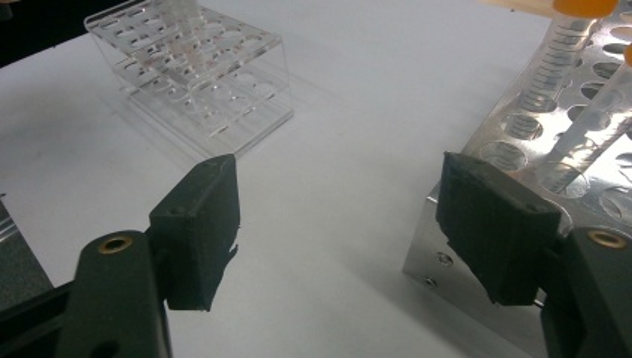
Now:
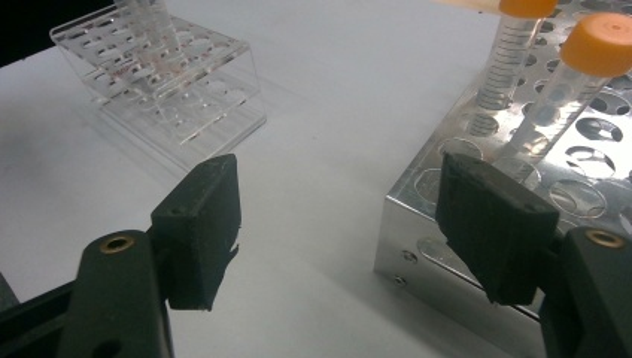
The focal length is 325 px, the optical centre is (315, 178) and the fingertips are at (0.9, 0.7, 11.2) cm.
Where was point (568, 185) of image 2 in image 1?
[619, 193]
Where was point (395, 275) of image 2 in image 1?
[425, 276]
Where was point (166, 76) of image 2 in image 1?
[198, 68]
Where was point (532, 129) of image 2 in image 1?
[581, 134]
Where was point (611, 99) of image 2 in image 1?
out of view
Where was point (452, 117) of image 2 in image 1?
[493, 119]
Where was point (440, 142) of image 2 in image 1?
[481, 145]
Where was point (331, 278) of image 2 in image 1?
[360, 277]
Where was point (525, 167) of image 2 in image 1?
[570, 173]
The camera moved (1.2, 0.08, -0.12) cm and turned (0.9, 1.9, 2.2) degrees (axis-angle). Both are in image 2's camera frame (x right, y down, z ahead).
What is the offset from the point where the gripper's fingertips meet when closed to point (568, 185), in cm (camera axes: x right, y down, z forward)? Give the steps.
Same point in image 1: (619, 193)
Lens distortion: small
Corrected for the turn = (619, 193) rotated by (-0.9, -1.9, -2.2) degrees = (600, 186)
Disparity in x = 600 − 568 = 32 px
Pixels from centre = 600 − 315 = 285 px
Depth = (focal length × move right − pixels from centre × move ahead) / disparity = (325 × 1.2 − 285 × (-0.12)) / 32 = (390 − (-34.2)) / 32 = 424.2 / 32 = 13.3 cm
Right of the camera = (x − centre x) × depth / focal length = (568 − 315) × 13.3 / 325 = 10.4 cm
Down from the camera = (y − centre y) × depth / focal length = (185 − 178) × 13.3 / 325 = 0.3 cm
Offset = (right, down, depth) − fingertips = (10.4, 0.3, 13.3) − (0.9, 0.7, 11.2) = (9.5, -0.4, 2.1) cm
Between the fingers? no
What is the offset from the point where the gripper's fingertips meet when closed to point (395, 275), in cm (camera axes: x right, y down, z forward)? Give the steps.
Same point in image 1: (425, 276)
Lens distortion: small
Corrected for the turn = (425, 276) rotated by (-0.9, -1.9, -2.2) degrees = (417, 276)
Disparity in x = 417 − 395 = 22 px
Pixels from centre = 417 − 315 = 102 px
Depth = (focal length × move right − pixels from centre × move ahead) / disparity = (325 × 1.2 − 102 × (-0.12)) / 22 = (390 − (-12.24)) / 22 = 402.24 / 22 = 18.3 cm
Right of the camera = (x − centre x) × depth / focal length = (395 − 315) × 18.3 / 325 = 4.5 cm
Down from the camera = (y − centre y) × depth / focal length = (275 − 178) × 18.3 / 325 = 5.5 cm
Offset = (right, down, depth) − fingertips = (4.5, 5.5, 18.3) − (0.9, 0.7, 11.2) = (3.6, 4.8, 7.1) cm
Between the fingers? no
